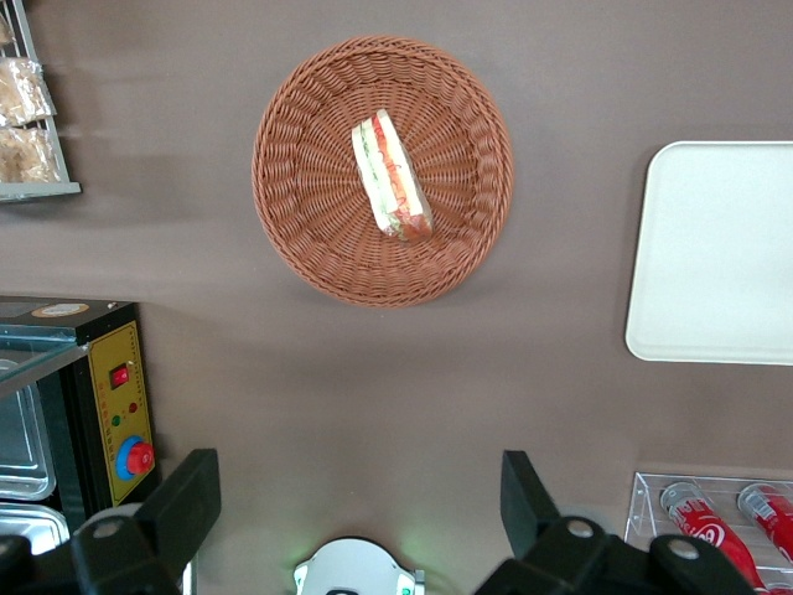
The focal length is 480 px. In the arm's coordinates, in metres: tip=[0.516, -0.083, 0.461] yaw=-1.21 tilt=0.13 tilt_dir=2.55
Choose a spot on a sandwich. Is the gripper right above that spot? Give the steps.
Sandwich: at (389, 176)
Where the gripper would land: (424, 261)
Gap right in the image ≈ -0.032 m
Gap up in the image ≈ 0.100 m
Image right, in the arm's axes = (cos(yaw), sin(yaw)) = (cos(-1.21), sin(-1.21)) = (0.353, -0.936)
Image up, in the arm's axes = (-sin(yaw), cos(yaw)) = (0.936, 0.353)
Move = gap right × image right + gap up × image up = -0.032 × (0.353, -0.936) + 0.100 × (0.936, 0.353) = (0.082, 0.065) m
Target = tip + move = (0.516, -0.083) + (0.082, 0.065) = (0.598, -0.018) m
Distance to move = √(0.082² + 0.065²) = 0.105 m
Lined up (within 0.02 m)? 0.105 ≥ 0.02, so no
